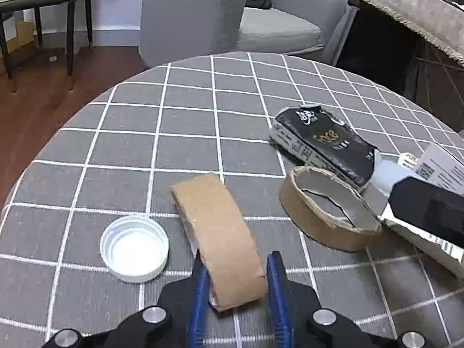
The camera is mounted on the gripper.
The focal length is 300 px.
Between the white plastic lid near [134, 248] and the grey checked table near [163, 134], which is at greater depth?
the grey checked table
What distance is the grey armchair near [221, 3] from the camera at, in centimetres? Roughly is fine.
about 66 cm
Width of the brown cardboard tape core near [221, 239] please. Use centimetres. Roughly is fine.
about 2 cm
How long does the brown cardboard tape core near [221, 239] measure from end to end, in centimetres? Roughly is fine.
about 6 cm
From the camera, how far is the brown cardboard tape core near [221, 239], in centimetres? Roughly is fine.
about 11 cm
